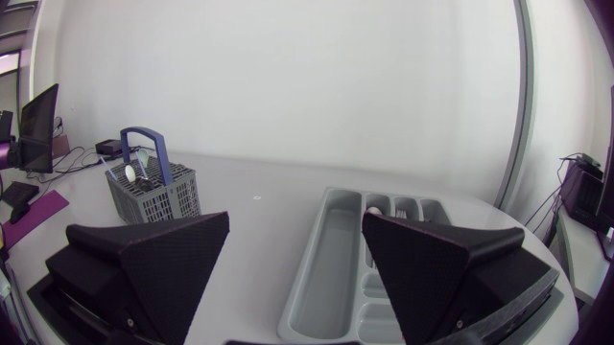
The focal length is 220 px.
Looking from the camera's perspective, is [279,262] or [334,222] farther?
[334,222]

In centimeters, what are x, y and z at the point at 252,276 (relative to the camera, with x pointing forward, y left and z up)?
(31.2, 7.3, -18.5)

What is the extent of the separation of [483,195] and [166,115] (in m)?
1.481

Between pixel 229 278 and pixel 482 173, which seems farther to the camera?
pixel 482 173

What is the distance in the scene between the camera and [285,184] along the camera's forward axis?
64.6 centimetres

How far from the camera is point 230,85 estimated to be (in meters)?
0.767

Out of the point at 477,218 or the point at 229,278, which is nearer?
the point at 229,278

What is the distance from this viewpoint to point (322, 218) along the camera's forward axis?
1.367 feet

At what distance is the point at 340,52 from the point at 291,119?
293 mm

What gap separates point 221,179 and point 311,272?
1.458 feet

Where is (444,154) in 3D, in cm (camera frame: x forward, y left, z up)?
(68.8, -55.0, 2.5)

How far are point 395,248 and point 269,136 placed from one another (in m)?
0.759

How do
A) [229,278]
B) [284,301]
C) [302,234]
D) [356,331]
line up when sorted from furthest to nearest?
[302,234], [229,278], [284,301], [356,331]

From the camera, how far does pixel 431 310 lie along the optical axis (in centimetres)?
4.5

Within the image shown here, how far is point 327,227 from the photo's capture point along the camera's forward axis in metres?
0.443

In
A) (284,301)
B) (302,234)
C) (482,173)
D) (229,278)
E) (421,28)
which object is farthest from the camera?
(482,173)

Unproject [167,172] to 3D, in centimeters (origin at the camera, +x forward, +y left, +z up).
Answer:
(33.6, 23.1, -2.0)

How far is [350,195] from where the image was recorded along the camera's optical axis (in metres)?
0.482

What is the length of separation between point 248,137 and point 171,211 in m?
0.506

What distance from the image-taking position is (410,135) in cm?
69.8

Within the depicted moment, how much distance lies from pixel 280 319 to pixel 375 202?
0.340m

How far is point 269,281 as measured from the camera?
0.304 meters

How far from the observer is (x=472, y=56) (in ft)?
1.764
